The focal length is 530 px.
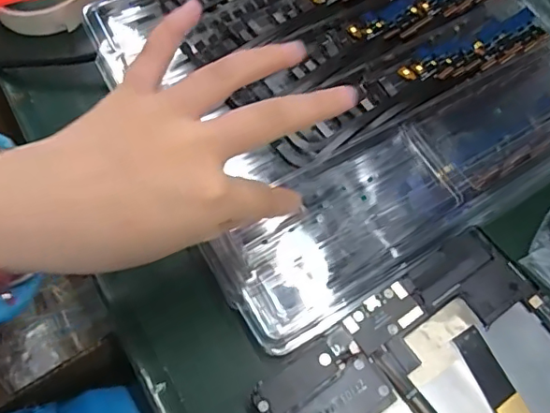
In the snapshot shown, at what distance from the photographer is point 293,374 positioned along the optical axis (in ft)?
0.837

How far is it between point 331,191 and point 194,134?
0.097m

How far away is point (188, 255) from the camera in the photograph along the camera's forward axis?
13.49 inches

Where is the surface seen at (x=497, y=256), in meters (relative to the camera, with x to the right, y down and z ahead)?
(0.116, 0.026, 0.275)

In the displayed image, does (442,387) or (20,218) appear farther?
(442,387)

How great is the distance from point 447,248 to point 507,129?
0.272 ft

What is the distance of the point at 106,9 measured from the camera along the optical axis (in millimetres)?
342

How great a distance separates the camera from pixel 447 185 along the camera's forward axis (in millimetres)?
290

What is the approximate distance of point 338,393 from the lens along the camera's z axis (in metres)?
0.250

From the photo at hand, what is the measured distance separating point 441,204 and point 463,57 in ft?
0.319

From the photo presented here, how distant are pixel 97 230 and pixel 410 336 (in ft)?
0.506

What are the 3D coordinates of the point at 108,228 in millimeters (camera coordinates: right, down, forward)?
(-67, 9, 217)

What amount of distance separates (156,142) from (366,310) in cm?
13.2

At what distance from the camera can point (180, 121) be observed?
0.223 m

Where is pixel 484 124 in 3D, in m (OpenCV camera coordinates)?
(0.121, -0.048, 0.303)

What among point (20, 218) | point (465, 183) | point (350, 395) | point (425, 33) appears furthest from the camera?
point (425, 33)

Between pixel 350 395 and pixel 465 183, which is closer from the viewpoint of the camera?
pixel 350 395

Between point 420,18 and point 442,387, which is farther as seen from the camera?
point 420,18

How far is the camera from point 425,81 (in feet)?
1.021

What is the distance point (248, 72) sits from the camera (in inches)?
9.15

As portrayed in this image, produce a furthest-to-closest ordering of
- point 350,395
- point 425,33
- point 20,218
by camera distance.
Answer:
point 425,33 > point 350,395 > point 20,218

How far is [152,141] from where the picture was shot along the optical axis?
0.215 metres

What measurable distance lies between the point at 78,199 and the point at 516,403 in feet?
0.694
